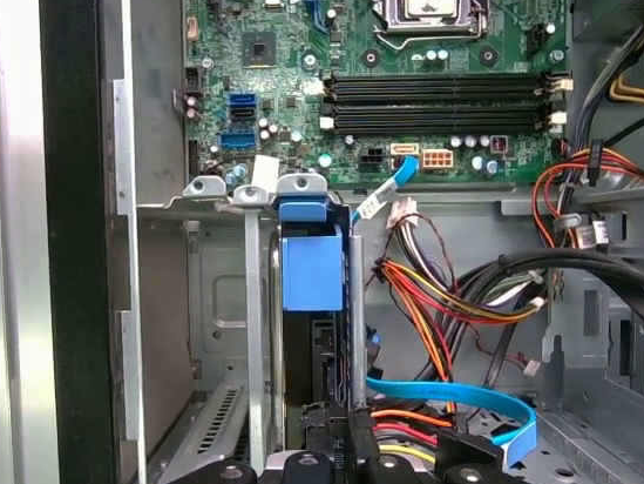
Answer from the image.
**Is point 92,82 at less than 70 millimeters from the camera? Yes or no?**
No.

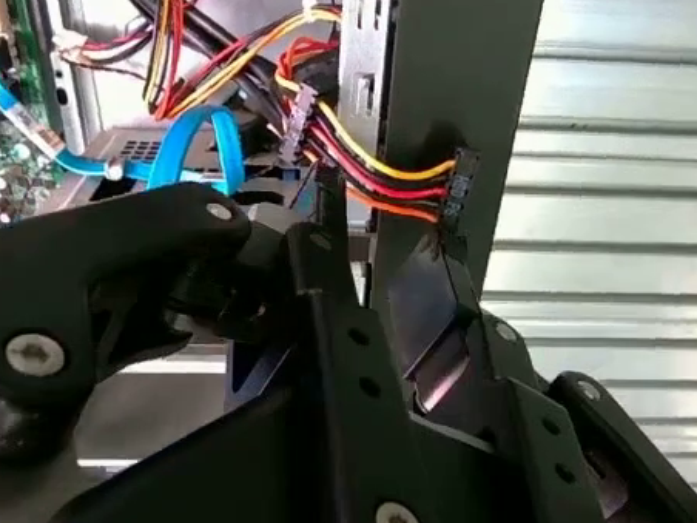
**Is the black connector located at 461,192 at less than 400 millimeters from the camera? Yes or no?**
Yes.

